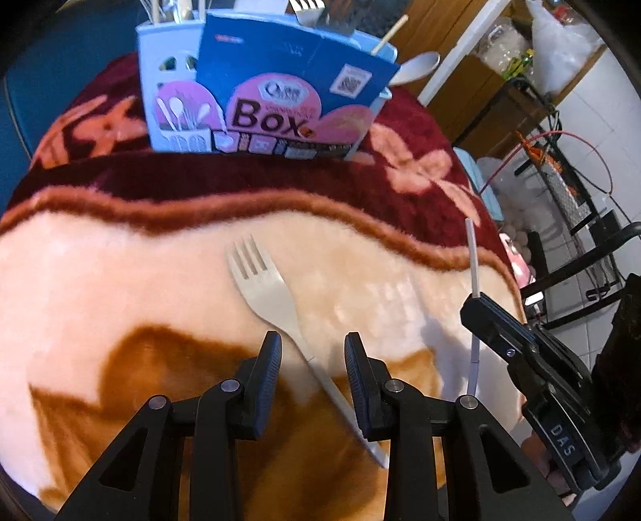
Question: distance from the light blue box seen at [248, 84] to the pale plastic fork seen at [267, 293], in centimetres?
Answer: 12.8 cm

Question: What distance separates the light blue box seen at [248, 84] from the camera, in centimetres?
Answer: 11.3 cm

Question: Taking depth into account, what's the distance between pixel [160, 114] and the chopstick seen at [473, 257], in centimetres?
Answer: 22.8 cm

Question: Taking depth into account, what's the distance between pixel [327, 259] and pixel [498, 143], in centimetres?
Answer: 69.9 cm

